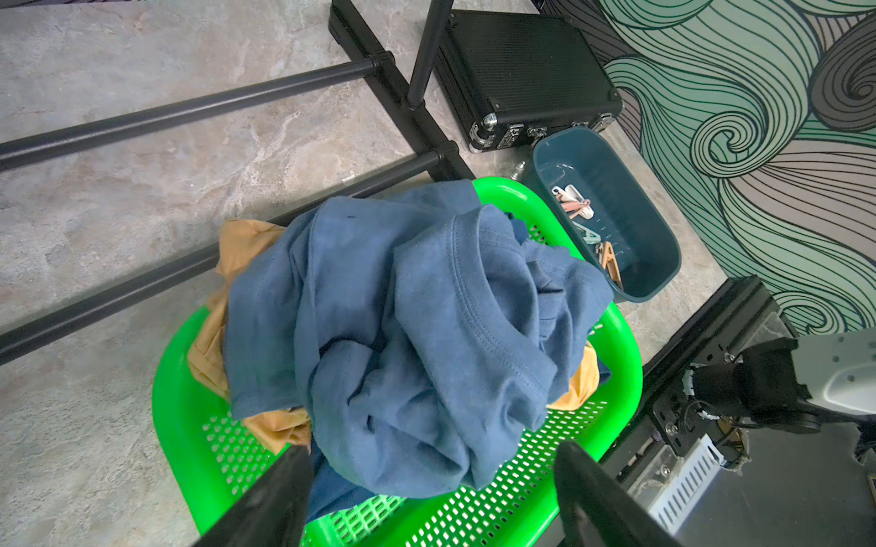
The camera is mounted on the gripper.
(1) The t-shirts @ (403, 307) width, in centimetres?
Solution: 20.7 centimetres
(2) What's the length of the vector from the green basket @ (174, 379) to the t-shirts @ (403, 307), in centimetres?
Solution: 15.9 centimetres
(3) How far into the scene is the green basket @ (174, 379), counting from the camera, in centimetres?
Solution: 20.3 centimetres
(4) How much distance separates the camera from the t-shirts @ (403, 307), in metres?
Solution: 0.192 metres
